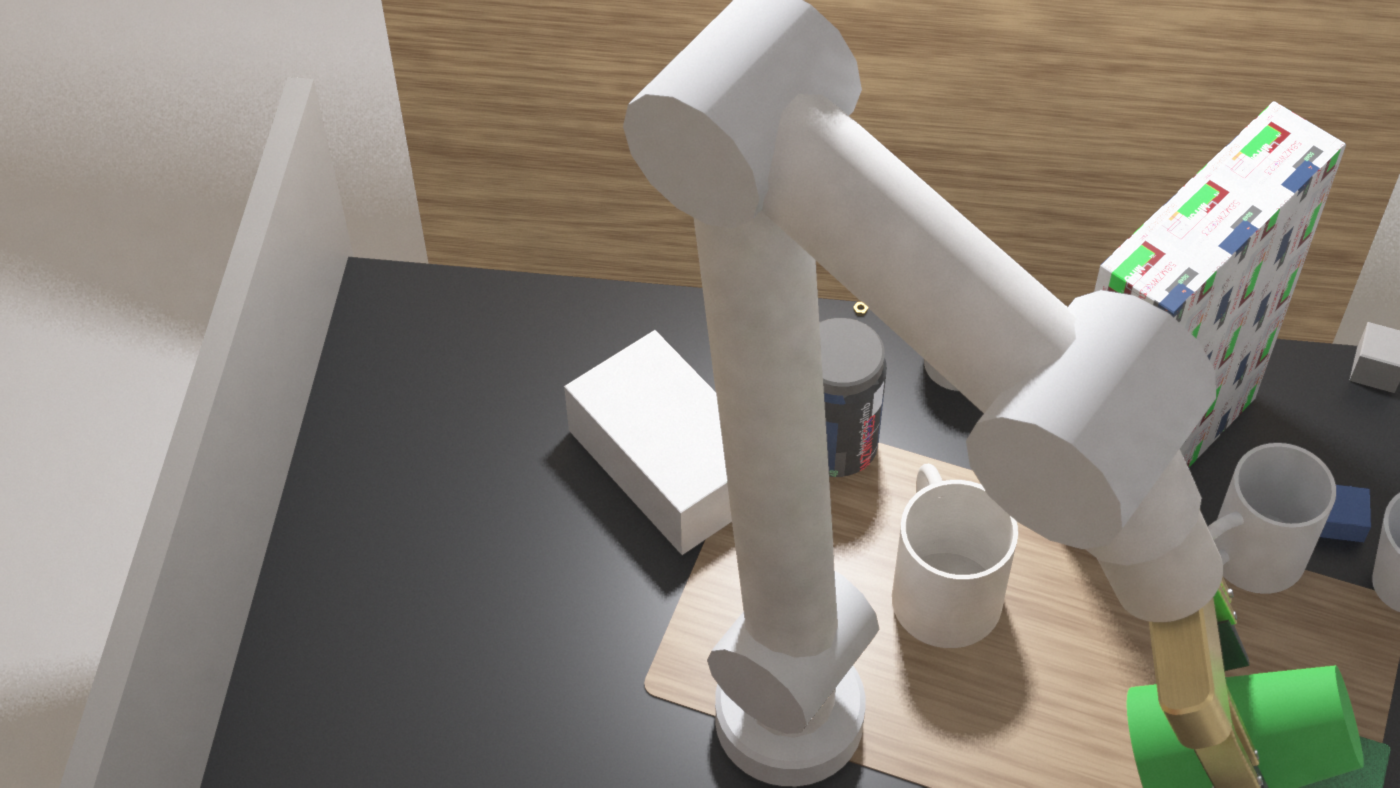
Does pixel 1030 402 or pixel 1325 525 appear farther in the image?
pixel 1325 525

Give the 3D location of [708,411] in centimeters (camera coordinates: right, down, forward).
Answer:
(0.6, 1.3, 154.7)

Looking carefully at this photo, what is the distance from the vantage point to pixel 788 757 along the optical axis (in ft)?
4.63

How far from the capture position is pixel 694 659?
1494 millimetres

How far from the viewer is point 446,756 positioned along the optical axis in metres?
1.45

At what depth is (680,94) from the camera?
0.95m

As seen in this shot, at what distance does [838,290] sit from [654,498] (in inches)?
23.86

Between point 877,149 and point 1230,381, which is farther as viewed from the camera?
point 1230,381

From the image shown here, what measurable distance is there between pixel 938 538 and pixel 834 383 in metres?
0.14

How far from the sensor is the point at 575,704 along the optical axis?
1.48 m

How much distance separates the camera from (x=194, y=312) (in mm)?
2453

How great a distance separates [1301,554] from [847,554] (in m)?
0.32

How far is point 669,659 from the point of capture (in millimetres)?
1494

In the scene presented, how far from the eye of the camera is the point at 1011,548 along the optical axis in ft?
4.70

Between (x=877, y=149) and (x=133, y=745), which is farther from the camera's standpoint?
(x=133, y=745)

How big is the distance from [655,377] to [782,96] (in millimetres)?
617

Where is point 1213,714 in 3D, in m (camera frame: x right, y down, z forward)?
(0.238, 0.149, 0.972)

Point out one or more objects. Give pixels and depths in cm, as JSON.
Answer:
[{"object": "block", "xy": [1349, 515], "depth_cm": 153.5}, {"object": "mug", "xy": [1278, 497], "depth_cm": 153.5}]
